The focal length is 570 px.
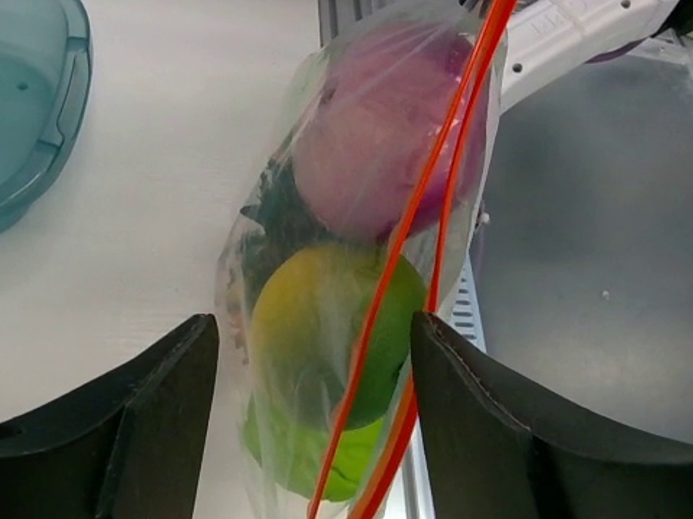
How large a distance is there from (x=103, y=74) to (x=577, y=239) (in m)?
0.487

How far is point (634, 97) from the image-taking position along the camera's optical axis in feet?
2.357

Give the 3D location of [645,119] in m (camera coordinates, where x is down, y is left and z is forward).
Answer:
(-0.171, -0.363, 0.706)

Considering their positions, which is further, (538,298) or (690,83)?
(690,83)

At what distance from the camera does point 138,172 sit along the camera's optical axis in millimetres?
470

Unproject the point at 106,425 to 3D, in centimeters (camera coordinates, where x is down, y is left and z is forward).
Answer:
(2.3, 3.3, 7.5)

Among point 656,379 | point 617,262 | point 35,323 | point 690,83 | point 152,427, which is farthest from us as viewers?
point 690,83

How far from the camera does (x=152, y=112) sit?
1.643 feet

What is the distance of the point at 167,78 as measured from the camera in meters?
0.522

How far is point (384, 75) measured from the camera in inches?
6.88

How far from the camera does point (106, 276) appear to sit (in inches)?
16.67

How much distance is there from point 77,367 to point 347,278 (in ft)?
0.976

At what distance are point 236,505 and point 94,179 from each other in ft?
0.917

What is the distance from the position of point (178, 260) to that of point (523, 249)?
1.065 feet

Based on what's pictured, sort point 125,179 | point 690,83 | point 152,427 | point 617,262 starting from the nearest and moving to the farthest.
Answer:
point 152,427, point 125,179, point 617,262, point 690,83

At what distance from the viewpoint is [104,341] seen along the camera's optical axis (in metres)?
0.403

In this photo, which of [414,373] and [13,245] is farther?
[13,245]

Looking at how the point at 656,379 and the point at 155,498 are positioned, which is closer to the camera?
the point at 155,498

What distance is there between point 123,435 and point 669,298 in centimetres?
62.1

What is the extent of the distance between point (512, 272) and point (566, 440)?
19.26 inches

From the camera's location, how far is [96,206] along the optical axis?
44.6cm

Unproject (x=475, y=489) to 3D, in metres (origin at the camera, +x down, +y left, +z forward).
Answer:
(0.037, -0.020, 0.091)

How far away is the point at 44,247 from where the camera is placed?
1.371 ft
